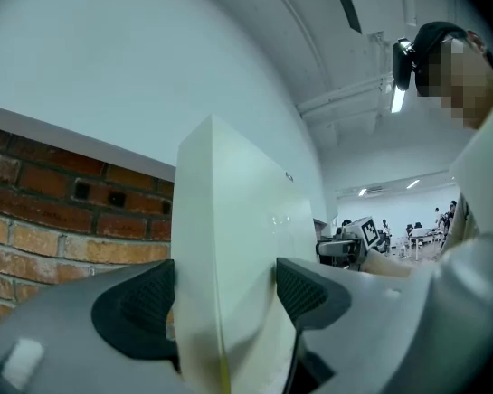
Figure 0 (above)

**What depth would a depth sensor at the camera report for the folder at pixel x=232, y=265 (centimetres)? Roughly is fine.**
~7 cm

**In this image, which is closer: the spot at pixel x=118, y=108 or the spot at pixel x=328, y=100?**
the spot at pixel x=118, y=108

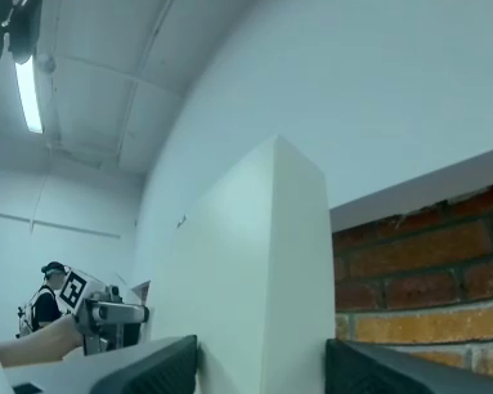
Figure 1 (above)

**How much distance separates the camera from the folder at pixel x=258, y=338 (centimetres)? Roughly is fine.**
~6 cm

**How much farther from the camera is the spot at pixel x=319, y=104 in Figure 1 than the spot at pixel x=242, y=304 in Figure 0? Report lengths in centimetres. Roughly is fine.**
23 cm

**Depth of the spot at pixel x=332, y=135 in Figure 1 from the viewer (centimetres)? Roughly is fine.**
~26 cm

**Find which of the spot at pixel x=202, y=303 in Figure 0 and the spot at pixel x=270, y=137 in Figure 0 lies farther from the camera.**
the spot at pixel x=270, y=137 in Figure 0

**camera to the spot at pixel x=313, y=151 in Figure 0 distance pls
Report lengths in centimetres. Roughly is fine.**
~211 cm

